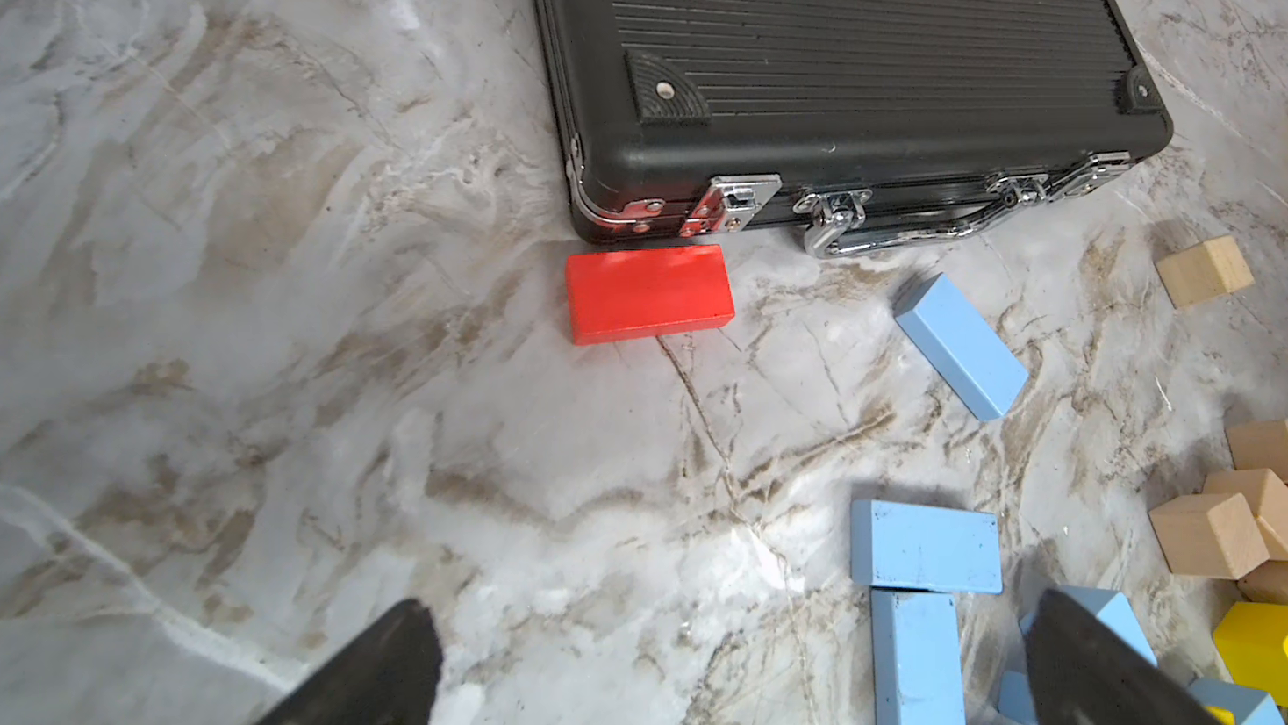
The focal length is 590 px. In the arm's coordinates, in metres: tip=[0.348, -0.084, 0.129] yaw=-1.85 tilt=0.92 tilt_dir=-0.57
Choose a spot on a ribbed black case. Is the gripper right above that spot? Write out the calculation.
Ribbed black case: at (826, 10)
Spot straight below the gripper: (604, 590)
Error right in the picture ≈ 0.058 m
Error up in the picture ≈ 0.193 m
Picture right, in the arm's axes = (cos(yaw), sin(yaw)) = (cos(-1.85), sin(-1.85)) = (-0.276, -0.961)
Picture up, in the arm's axes = (-sin(yaw), cos(yaw)) = (0.961, -0.276)
Move = error right × picture right + error up × picture up = 0.058 × (-0.276, -0.961) + 0.193 × (0.961, -0.276) = (0.169, -0.109) m
Target = tip + move = (0.348, -0.084) + (0.169, -0.109) = (0.517, -0.193) m
Distance to move = √(0.169² + (-0.109)²) = 0.201 m
Lined up (within 0.02 m)? 0.201 ≥ 0.02, so no
